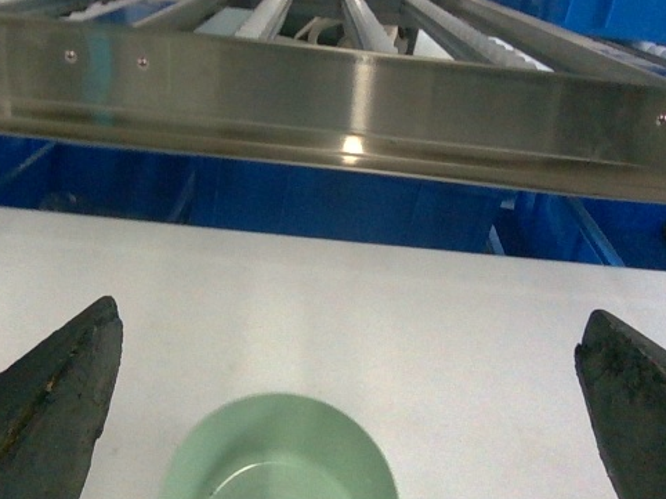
How much does the wrist need to advance for the fingertips to be even with the green bowl near (271, 452)? In centimetres, please. Round it. Answer in JSON.
=> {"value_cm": 14}
Does the green bowl near (271, 452) lie on the left-hand or right-hand side of the gripper? Answer in JSON.
=> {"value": "left"}
